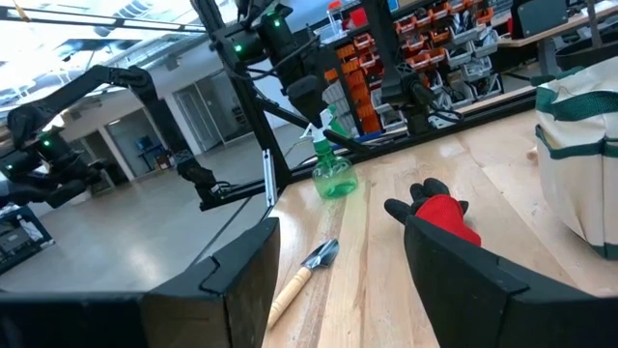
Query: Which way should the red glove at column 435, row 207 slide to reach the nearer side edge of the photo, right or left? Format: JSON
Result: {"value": "right"}
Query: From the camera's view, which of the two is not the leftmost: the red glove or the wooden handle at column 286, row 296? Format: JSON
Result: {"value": "the red glove"}
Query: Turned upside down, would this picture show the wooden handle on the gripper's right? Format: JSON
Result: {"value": "yes"}
